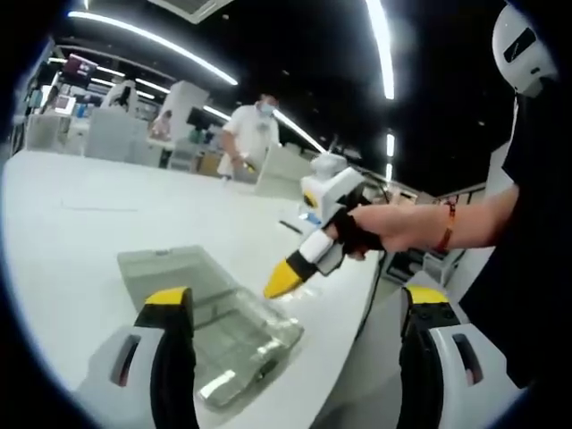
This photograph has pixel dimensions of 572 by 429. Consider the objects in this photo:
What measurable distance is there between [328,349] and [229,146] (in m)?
1.467

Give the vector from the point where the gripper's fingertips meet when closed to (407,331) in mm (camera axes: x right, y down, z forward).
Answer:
(58, 10, -59)

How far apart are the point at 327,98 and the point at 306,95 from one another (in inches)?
18.91

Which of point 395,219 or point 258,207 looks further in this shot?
point 258,207

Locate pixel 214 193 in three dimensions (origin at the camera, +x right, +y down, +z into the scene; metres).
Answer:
(-0.395, -0.069, 0.879)

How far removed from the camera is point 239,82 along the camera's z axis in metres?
3.563

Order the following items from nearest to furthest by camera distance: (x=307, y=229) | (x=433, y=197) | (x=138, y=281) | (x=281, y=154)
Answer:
(x=138, y=281), (x=307, y=229), (x=281, y=154), (x=433, y=197)

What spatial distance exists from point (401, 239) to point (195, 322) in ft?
0.911

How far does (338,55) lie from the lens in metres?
2.058

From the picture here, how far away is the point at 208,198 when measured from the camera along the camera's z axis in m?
0.761

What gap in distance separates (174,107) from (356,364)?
548.5 centimetres

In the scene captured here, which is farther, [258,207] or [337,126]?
[337,126]

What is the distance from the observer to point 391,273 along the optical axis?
2.555 m

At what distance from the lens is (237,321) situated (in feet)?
0.778

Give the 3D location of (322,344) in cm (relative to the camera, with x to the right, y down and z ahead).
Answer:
(4.5, 22.1, 24.6)

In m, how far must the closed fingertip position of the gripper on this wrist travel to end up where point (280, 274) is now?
0.076

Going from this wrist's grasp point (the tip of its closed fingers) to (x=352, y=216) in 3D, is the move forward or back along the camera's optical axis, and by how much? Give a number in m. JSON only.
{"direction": "forward", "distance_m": 0.079}

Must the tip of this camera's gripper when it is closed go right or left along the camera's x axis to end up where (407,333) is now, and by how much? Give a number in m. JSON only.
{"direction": "right", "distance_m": 0.058}

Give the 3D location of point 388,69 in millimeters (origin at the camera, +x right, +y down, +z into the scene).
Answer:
(1076, -1578, 1539)

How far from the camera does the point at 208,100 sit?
4.225 m

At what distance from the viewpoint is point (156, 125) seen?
2.756 m

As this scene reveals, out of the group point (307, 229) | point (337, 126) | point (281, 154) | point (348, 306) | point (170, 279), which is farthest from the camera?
point (337, 126)

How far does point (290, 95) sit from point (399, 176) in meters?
3.907

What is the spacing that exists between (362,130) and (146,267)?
4630 mm

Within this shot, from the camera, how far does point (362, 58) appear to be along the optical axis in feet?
6.294

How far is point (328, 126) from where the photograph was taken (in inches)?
177.82

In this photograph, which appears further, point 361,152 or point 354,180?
point 361,152
